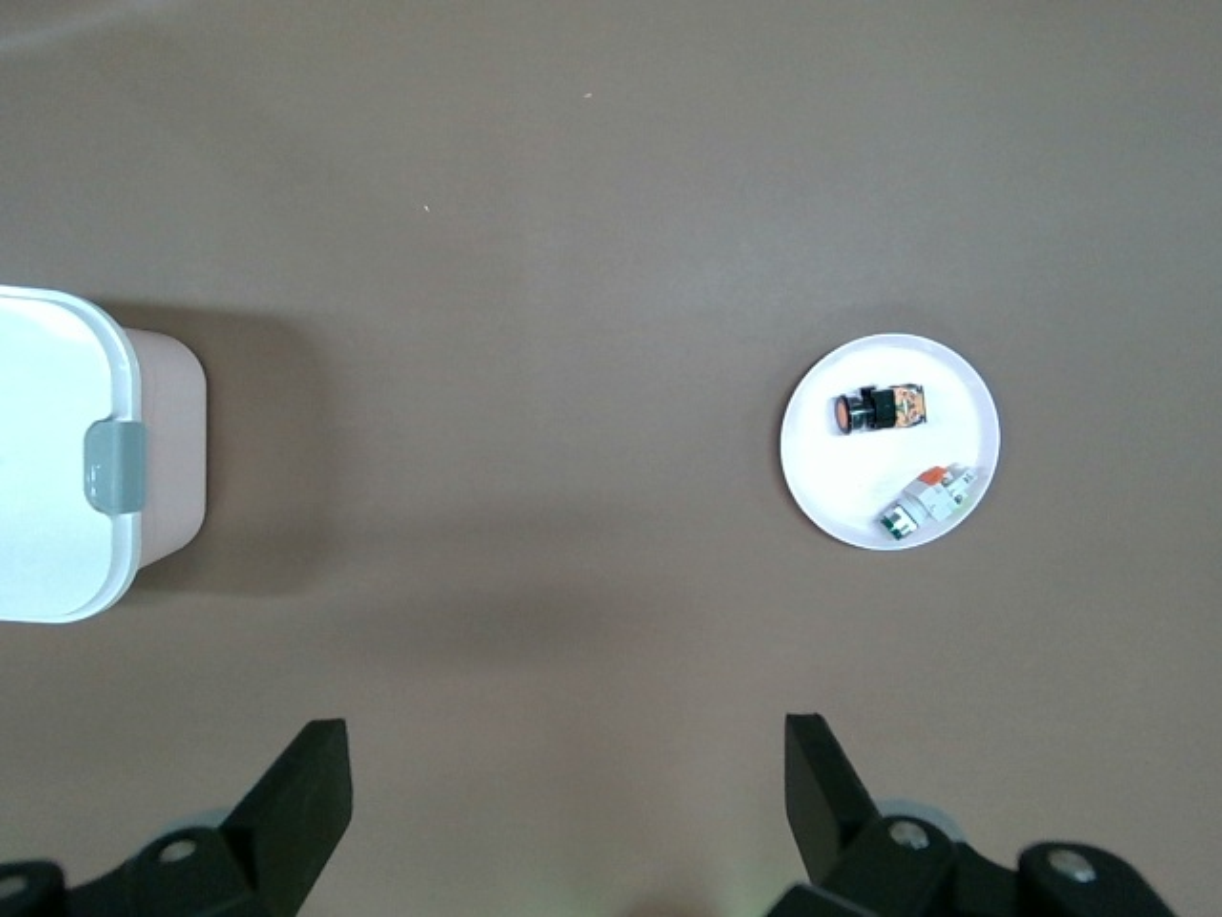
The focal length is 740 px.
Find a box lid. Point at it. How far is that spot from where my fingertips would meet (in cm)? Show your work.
Where the fingertips would meet: at (566, 730), depth ~ 16.4 cm
Box lid: at (69, 371), depth ~ 50.3 cm
Forward = object depth - fingertip depth = 50.3 - 16.4 = 33.9 cm
Right of the fingertips ~ -36.5 cm
Down from the fingertips ~ -12.2 cm
Total distance = sqrt(forward**2 + right**2 + down**2) = sqrt(33.9**2 + (-36.5)**2 + (-12.2)**2) = 51.3 cm
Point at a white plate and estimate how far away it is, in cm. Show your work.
Pixel: (846, 478)
Opposite edges: (781, 442), (999, 442)
Span in pixels = 999 - 781 = 218 px
Physical span ~ 18.6 cm
Distance from the camera = focal length * physical span / span in pixels = 740 * 18.6 / 218 = 63.1 cm
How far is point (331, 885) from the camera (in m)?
0.711
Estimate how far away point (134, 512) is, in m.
0.521
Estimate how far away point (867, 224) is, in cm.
62.5
